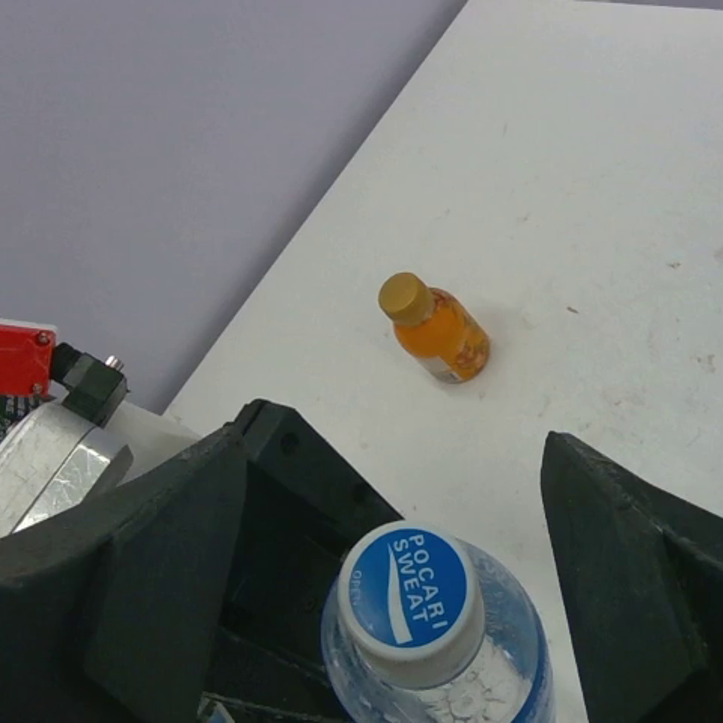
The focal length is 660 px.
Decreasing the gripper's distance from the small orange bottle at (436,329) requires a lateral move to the right.
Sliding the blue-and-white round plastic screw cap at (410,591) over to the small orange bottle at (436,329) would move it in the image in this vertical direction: up.
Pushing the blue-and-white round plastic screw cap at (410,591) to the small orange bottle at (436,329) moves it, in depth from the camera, farther
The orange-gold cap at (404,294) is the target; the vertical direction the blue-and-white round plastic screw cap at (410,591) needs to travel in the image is up.
